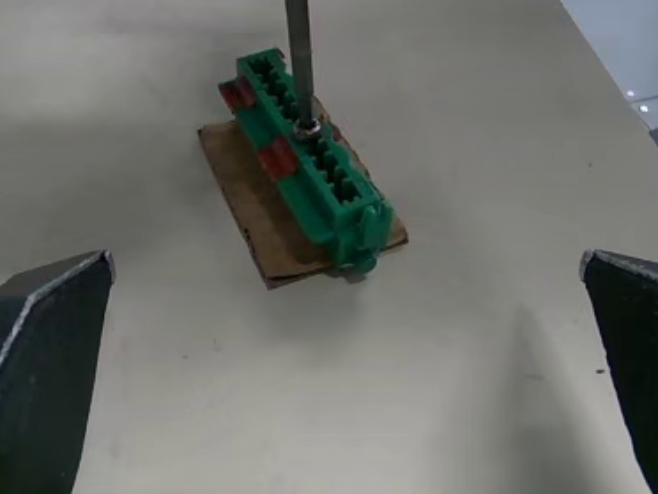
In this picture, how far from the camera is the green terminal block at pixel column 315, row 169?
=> 4.4 inches
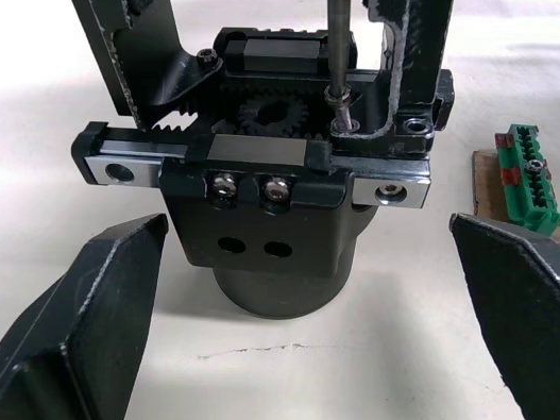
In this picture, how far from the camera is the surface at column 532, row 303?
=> 2.8 inches
